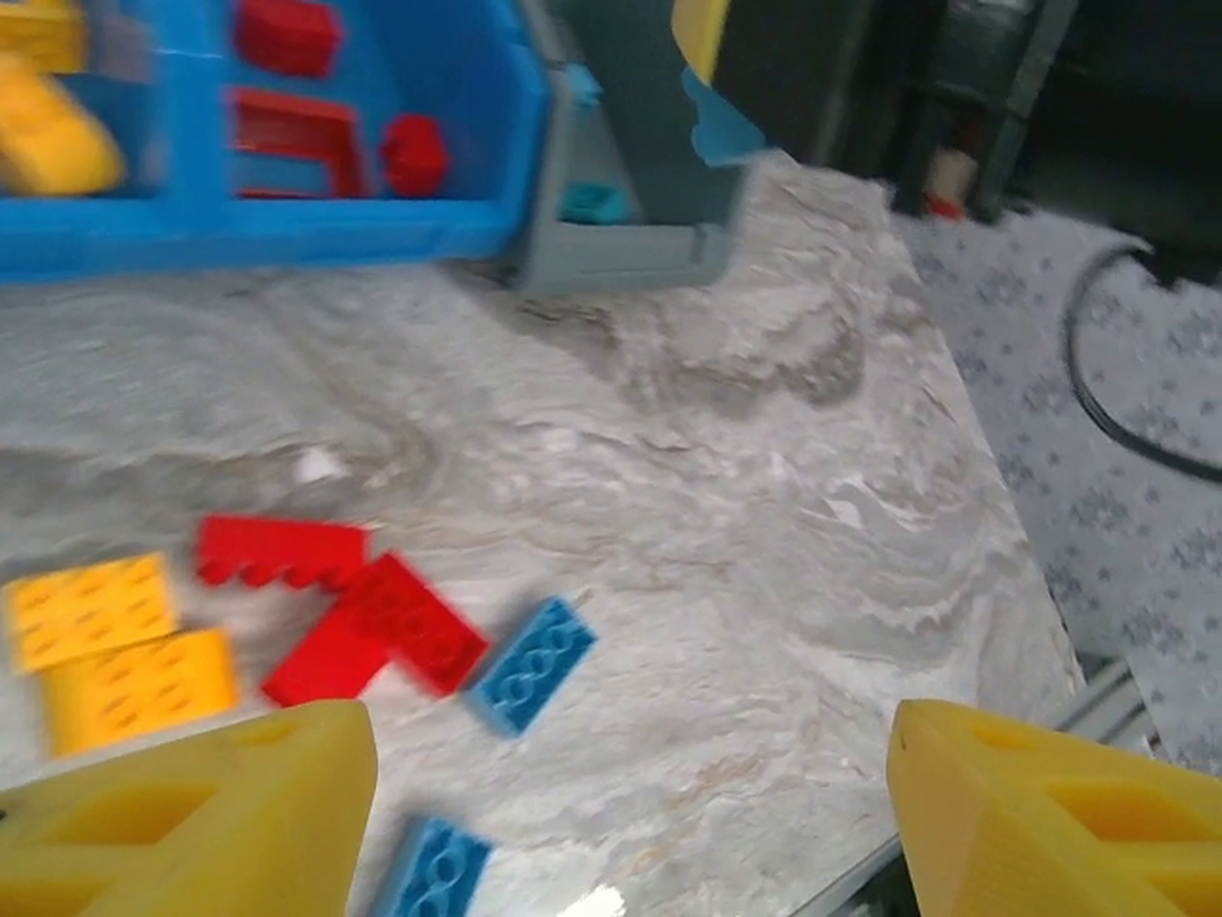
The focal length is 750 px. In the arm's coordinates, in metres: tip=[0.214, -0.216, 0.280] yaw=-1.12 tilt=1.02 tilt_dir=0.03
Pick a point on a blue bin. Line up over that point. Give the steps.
Blue bin: pixel (455, 62)
Spot straight below the gripper: (263, 786)
Gap right in the picture ≈ 0.014 m
Gap up in the picture ≈ 0.343 m
Picture right, in the arm's axes = (cos(yaw), sin(yaw)) = (cos(-1.12), sin(-1.12)) = (0.436, -0.900)
Picture up, in the arm's axes = (-sin(yaw), cos(yaw)) = (0.900, 0.436)
Move = gap right × picture right + gap up × picture up = 0.014 × (0.436, -0.900) + 0.343 × (0.900, 0.436) = (0.315, 0.137) m
Target = tip + move = (0.214, -0.216) + (0.315, 0.137) = (0.529, -0.079) m
Length of the move = √(0.315² + 0.137²) = 0.344 m
Lined up to begin with (within 0.02 m)? 0.344 ≥ 0.02, so no
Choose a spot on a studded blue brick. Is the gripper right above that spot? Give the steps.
Studded blue brick: pixel (527, 669)
Spot straight below the gripper: (263, 786)
Gap right in the picture ≈ 0.102 m
Gap up in the picture ≈ 0.052 m
Picture right, in the arm's axes = (cos(yaw), sin(yaw)) = (cos(-1.12), sin(-1.12)) = (0.436, -0.900)
Picture up, in the arm's axes = (-sin(yaw), cos(yaw)) = (0.900, 0.436)
Move = gap right × picture right + gap up × picture up = 0.102 × (0.436, -0.900) + 0.052 × (0.900, 0.436) = (0.091, -0.069) m
Target = tip + move = (0.214, -0.216) + (0.091, -0.069) = (0.305, -0.285) m
Length of the move = √(0.091² + (-0.069)²) = 0.114 m
Lined up (within 0.02 m)? 0.114 ≥ 0.02, so no
